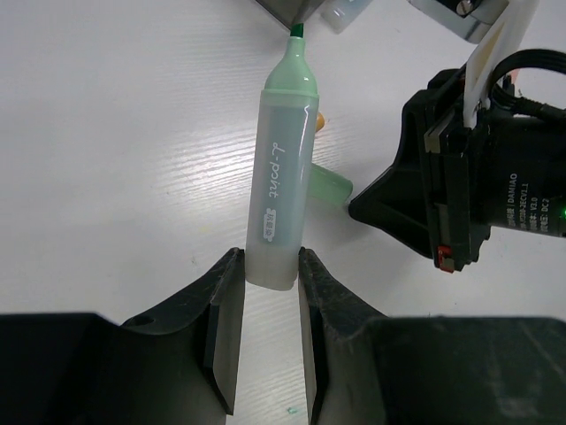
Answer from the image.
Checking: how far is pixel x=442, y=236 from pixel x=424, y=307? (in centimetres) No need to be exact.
11 cm.
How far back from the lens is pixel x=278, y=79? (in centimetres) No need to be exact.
13 cm.
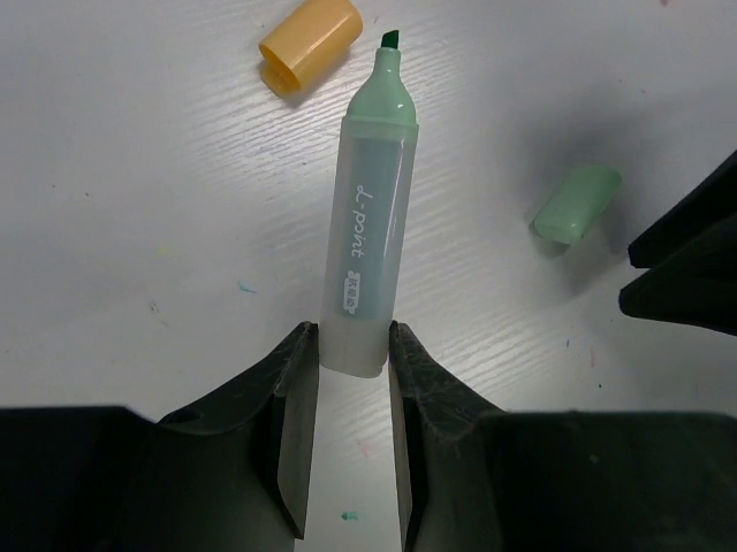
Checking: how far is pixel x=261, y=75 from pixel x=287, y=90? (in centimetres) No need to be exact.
1 cm.
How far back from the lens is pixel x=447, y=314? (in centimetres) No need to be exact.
21 cm.
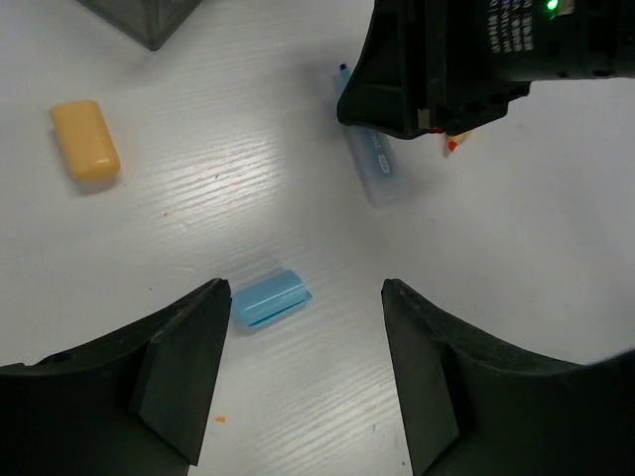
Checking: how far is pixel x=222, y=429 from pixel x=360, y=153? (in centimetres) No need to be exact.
19 cm.
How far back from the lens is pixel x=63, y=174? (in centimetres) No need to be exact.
20 cm.
